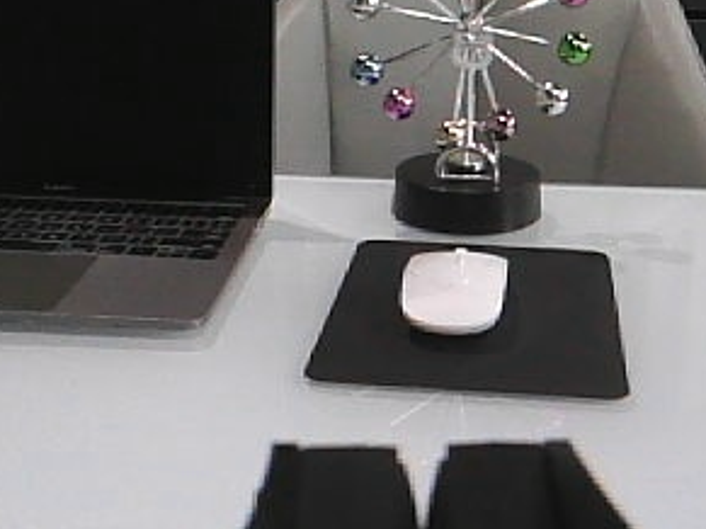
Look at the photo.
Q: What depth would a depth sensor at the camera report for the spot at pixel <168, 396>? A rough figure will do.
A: 23 in
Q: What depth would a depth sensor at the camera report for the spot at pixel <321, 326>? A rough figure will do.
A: 26 in
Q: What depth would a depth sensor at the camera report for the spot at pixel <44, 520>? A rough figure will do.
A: 19 in
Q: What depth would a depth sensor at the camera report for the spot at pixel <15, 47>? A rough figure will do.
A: 33 in
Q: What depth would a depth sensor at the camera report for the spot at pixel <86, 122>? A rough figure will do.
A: 33 in
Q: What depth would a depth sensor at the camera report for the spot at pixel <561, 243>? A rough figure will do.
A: 31 in
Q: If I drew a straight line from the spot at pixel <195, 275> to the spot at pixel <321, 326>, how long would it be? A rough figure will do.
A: 4 in
